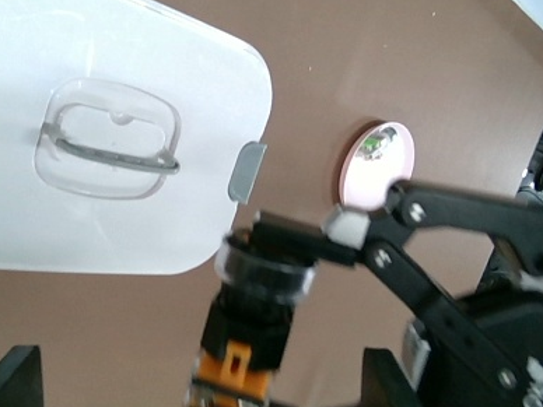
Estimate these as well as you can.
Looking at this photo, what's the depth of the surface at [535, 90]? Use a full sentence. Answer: The estimated depth of the surface at [535, 90] from the camera is 123.1 centimeters.
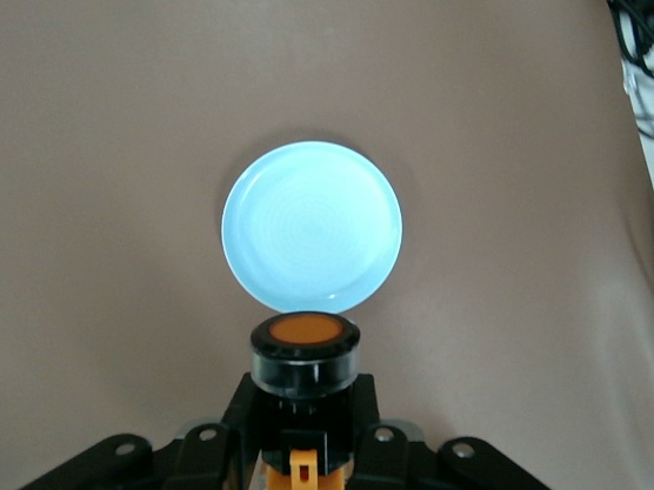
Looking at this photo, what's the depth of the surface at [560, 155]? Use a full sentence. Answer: The estimated depth of the surface at [560, 155] from the camera is 48.8 centimeters.
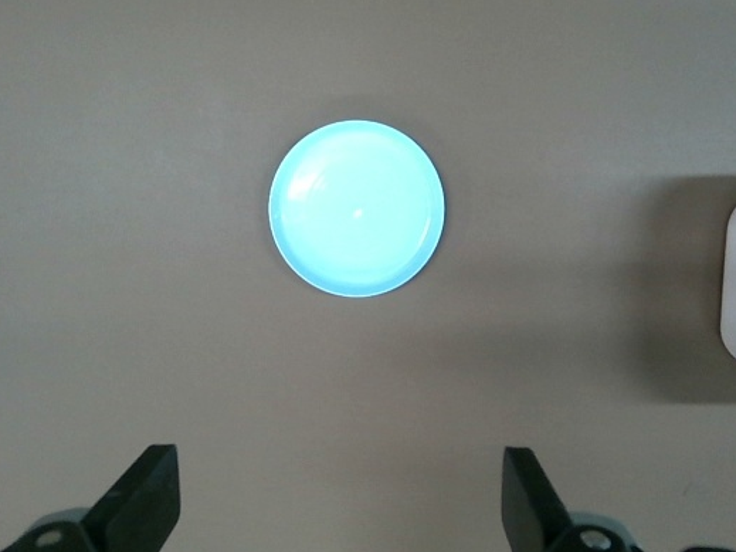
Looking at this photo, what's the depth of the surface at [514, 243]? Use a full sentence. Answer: The estimated depth of the surface at [514, 243] from the camera is 60.2 centimeters.
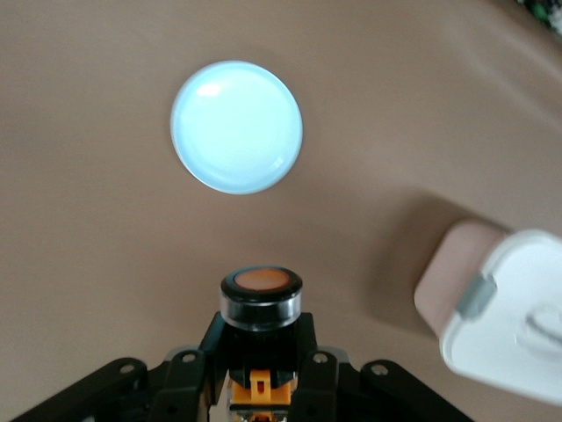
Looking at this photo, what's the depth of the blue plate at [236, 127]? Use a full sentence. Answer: The estimated depth of the blue plate at [236, 127] from the camera is 50.1 centimeters.
